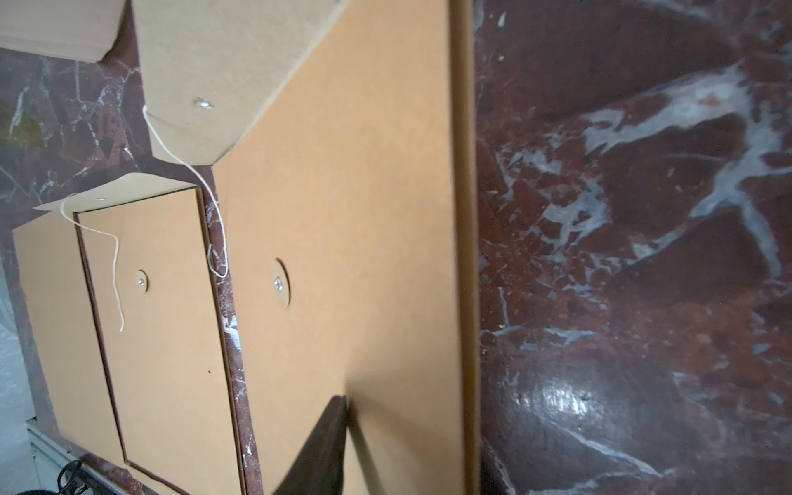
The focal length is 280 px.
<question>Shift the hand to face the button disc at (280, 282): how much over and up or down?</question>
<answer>58 mm left, 6 mm up</answer>
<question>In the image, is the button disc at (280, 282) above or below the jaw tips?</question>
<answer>above</answer>
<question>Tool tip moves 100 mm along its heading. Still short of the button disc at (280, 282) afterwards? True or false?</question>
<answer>false</answer>
